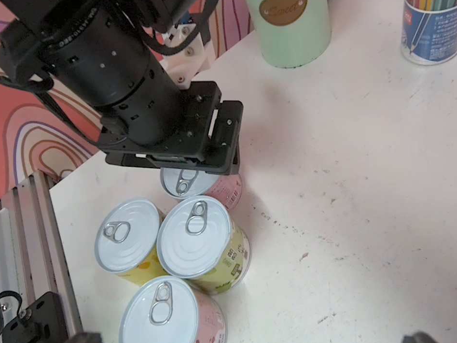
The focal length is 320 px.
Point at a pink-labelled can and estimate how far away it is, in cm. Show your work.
Location: (174, 330)
Edges: (120, 326), (225, 332)
Apparent span = √((225 − 120)² + (332 − 326)²) = 105 px
Actual span ≈ 9.1 cm
Depth = focal length × actual span ÷ apparent span = 320 × 9.1 ÷ 105 = 27.7 cm
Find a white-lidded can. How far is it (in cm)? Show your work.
Location: (203, 245)
Edges: (172, 210), (233, 286)
Apparent span = √((233 − 172)² + (286 − 210)²) = 97 px
Actual span ≈ 9.2 cm
Depth = focal length × actual span ÷ apparent span = 320 × 9.2 ÷ 97 = 30.4 cm
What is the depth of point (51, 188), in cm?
48.8
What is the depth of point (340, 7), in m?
0.502
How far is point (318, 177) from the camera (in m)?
0.366
